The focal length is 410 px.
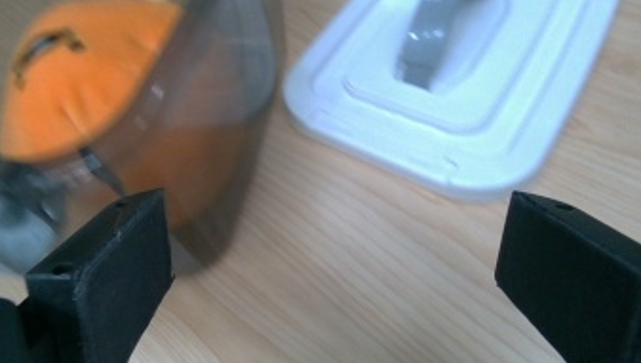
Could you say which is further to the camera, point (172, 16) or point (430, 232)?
point (430, 232)

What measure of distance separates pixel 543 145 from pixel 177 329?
0.227 m

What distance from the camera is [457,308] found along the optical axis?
0.669 feet

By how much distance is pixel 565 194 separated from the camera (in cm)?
23.3

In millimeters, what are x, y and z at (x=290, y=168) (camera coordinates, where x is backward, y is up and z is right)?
(-259, 8, -20)

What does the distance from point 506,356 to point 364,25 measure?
24.6 centimetres

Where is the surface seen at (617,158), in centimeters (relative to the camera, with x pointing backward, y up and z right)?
(-24.2, 1.3, 16.5)

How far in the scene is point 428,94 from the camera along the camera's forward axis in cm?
27.9

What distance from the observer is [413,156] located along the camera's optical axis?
0.251m

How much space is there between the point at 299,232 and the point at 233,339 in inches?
2.64

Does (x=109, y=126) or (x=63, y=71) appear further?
(x=63, y=71)

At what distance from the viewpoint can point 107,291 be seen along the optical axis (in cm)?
6.7

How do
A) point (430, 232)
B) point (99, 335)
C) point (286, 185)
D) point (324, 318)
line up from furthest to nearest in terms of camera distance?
1. point (286, 185)
2. point (430, 232)
3. point (324, 318)
4. point (99, 335)

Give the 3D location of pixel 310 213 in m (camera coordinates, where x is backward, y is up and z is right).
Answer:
(-0.239, -0.019, -0.006)

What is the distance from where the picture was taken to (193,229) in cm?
20.9

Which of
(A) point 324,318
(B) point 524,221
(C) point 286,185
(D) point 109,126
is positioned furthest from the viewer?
(C) point 286,185

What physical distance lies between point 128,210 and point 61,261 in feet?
0.067

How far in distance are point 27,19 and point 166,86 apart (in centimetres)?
36.4

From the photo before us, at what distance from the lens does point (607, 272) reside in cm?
7.2

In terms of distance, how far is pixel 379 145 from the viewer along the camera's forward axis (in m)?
0.259

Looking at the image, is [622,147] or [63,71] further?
[622,147]

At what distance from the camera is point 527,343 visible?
19.3cm
